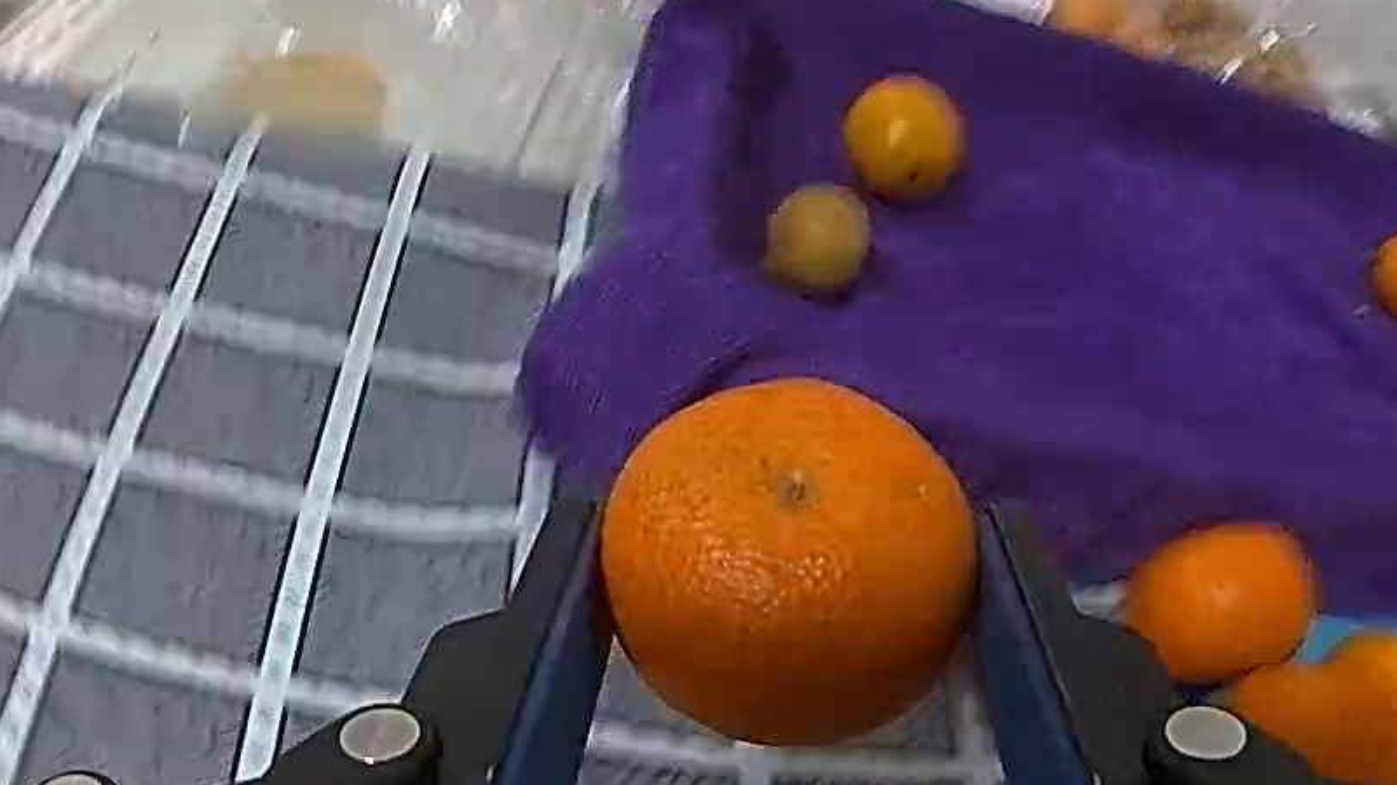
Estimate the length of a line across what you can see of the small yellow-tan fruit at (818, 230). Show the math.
Physical span ~ 2.6 cm
Edge pixels: (812, 293), (824, 186)
Span in pixels = sqrt((824 - 812)**2 + (293 - 186)**2) = 108 px
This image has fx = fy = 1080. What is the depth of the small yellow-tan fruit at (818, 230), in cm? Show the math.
Depth = focal length * physical span / span in pixels = 1080 * 2.6 / 108 = 26.0 cm
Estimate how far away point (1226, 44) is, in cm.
42.1
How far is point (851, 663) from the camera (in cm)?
10.0
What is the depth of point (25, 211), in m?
0.202
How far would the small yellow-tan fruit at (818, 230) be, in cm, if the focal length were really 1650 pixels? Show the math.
Depth = focal length * physical span / span in pixels = 1650 * 2.6 / 108 = 39.7 cm
